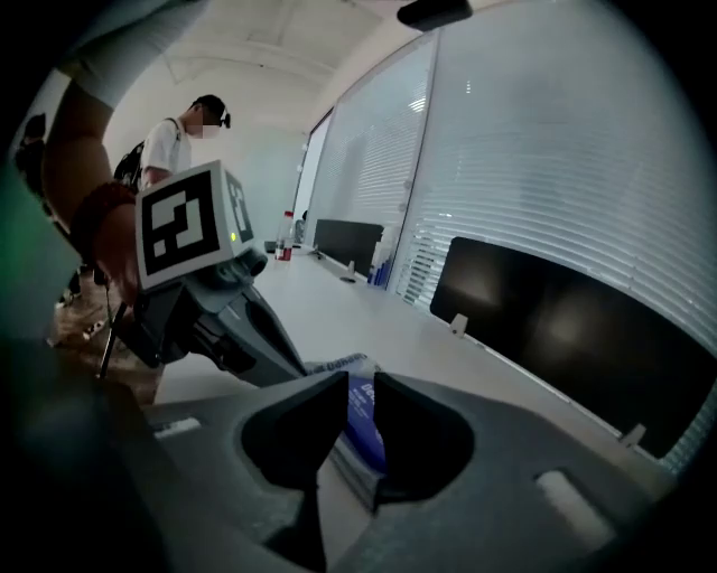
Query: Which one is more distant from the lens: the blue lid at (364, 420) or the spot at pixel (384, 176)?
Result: spot at pixel (384, 176)
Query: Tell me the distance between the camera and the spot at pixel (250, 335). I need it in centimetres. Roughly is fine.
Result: 11
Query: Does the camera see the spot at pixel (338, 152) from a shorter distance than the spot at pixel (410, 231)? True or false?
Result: false
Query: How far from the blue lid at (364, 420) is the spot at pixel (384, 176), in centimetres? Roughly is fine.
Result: 83
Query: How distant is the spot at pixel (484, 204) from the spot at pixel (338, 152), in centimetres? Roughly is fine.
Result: 110
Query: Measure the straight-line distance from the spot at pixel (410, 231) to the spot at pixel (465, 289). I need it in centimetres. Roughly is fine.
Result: 29
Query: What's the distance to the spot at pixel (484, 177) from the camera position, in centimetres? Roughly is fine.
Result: 36
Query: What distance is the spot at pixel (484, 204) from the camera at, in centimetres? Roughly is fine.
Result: 37
